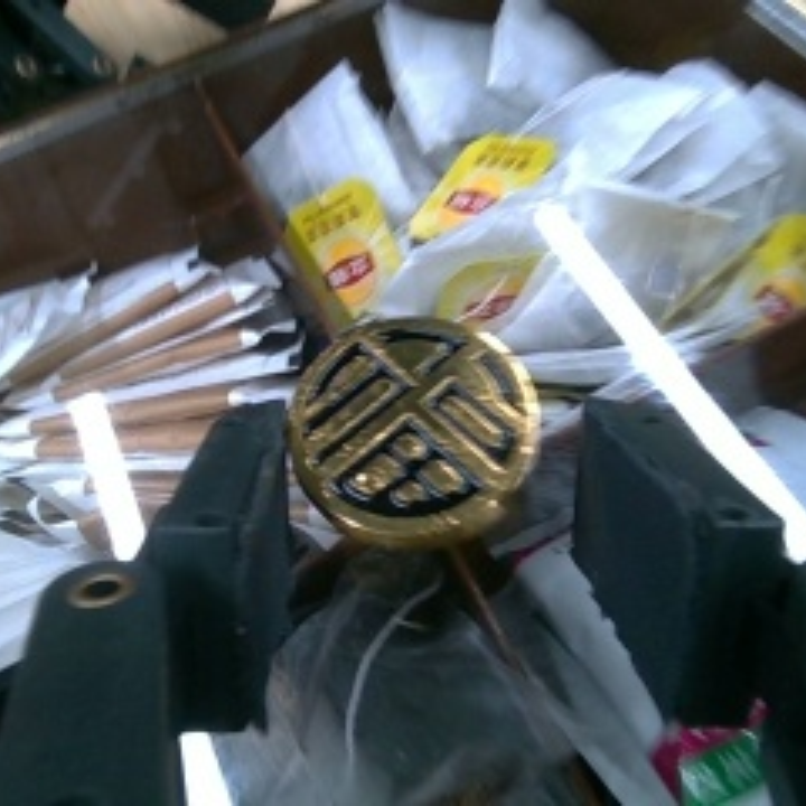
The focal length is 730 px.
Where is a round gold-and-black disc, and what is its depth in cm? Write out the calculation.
Location: (414, 414)
Edge pixels: (293, 433), (535, 433)
Size in the image = 535 − 293 = 242 px
Real size ≈ 3.0 cm
Distance from the camera = focal length × real size / size in the image = 730 × 3.0 / 242 = 9.0 cm
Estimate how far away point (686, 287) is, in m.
0.141
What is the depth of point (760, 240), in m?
0.159
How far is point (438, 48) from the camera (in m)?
0.186
